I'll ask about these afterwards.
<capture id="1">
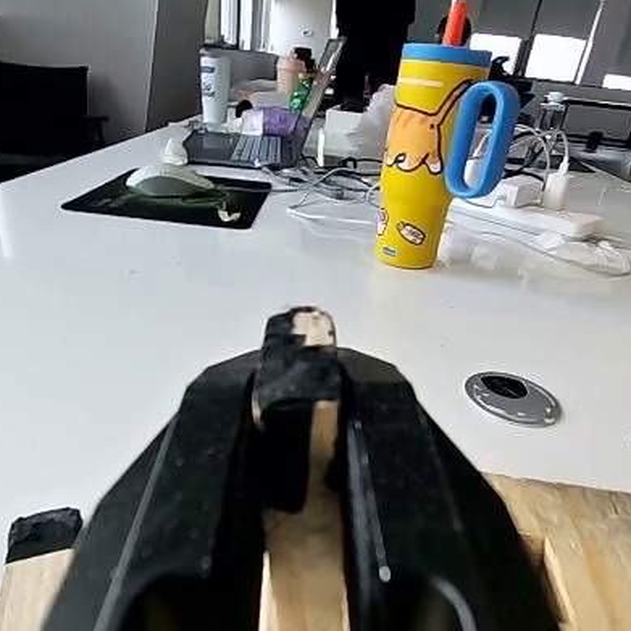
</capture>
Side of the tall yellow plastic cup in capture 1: right.
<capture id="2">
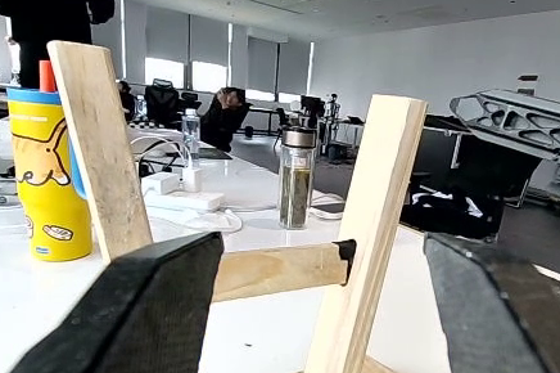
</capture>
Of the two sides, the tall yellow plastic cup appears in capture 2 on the left.
